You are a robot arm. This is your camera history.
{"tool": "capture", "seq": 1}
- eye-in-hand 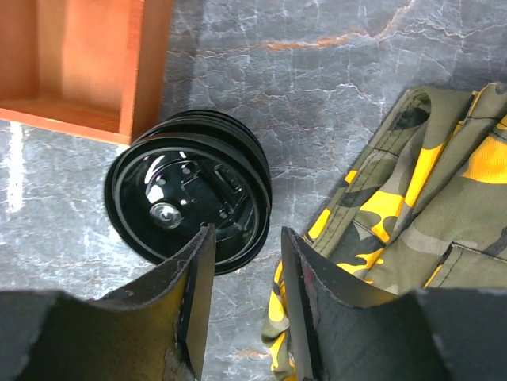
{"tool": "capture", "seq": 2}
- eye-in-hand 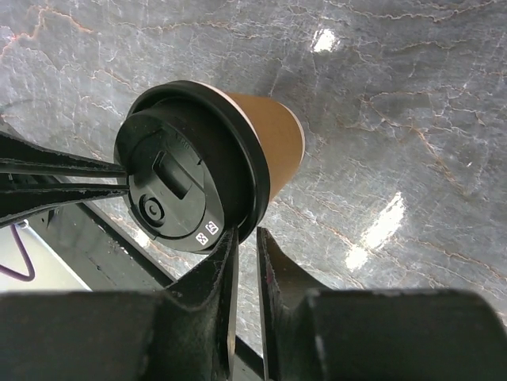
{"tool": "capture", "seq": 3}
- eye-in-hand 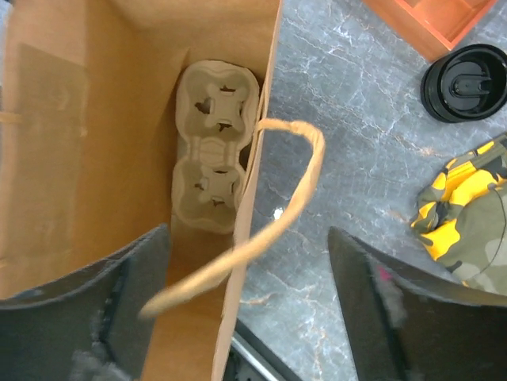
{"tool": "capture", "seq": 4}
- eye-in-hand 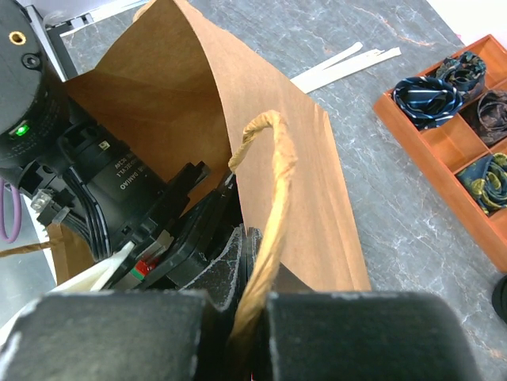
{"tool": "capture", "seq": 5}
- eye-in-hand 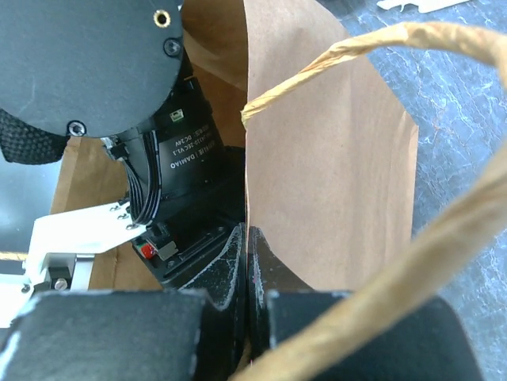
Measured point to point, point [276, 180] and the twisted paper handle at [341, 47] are 9.1 cm apart.
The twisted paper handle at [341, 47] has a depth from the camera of 17.8 cm.
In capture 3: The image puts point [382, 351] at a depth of 9.0 cm.
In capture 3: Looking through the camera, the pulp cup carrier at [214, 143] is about 38.9 cm away.
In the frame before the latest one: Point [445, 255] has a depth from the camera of 49.7 cm.
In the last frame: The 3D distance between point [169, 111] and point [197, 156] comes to 2.8 cm.
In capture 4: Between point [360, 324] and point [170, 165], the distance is 25.8 cm.
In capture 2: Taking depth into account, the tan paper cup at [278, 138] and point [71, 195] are 9.9 cm apart.
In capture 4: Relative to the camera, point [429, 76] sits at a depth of 54.8 cm.
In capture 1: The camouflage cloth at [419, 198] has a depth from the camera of 21.0 cm.
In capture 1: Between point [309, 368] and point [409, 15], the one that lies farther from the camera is point [409, 15].
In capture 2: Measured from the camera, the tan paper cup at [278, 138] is 16.4 cm away.
